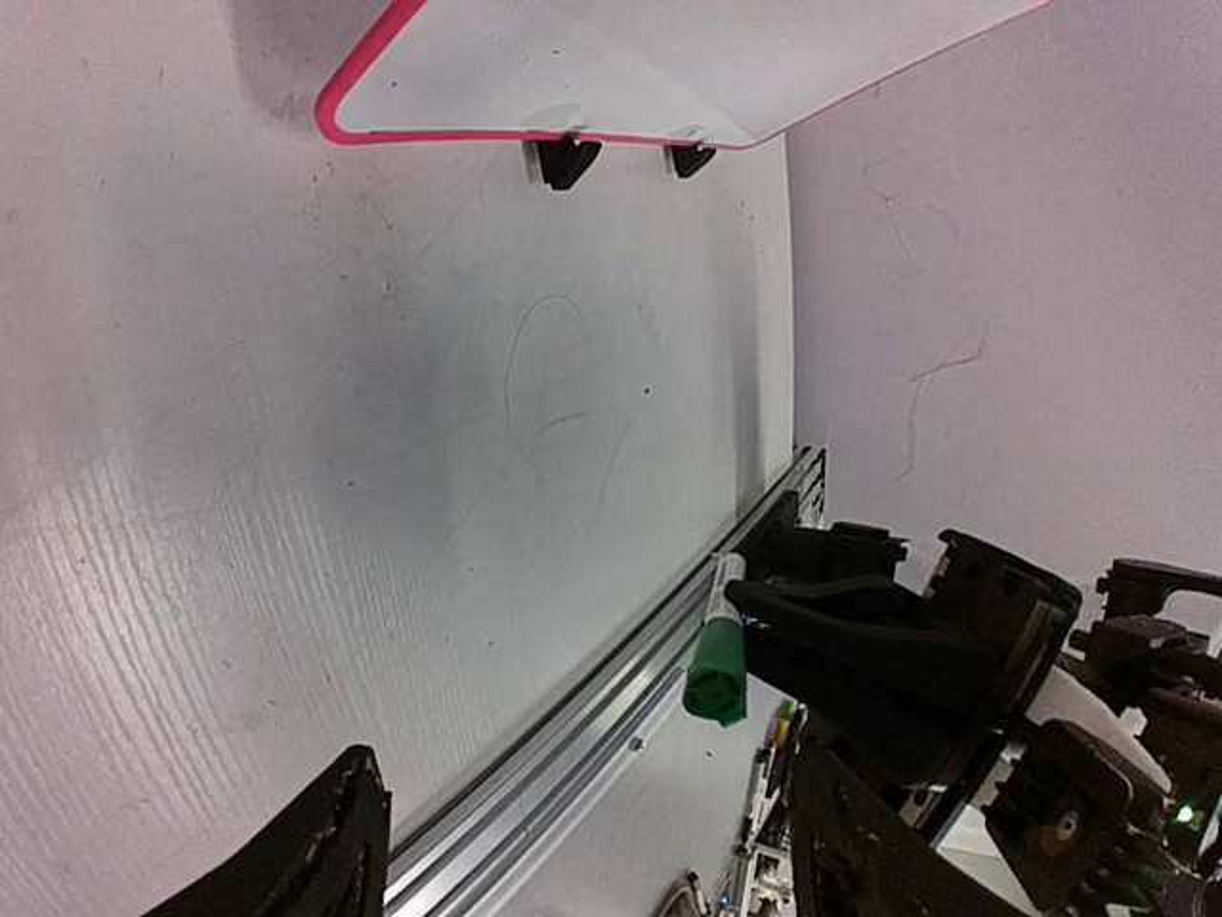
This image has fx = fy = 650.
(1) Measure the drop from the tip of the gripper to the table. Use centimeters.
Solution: 16.1 centimeters
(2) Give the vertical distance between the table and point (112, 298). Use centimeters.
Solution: 0.0 centimeters
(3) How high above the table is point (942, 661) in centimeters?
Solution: 20.8 centimeters
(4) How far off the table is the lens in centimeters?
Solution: 20.6 centimeters
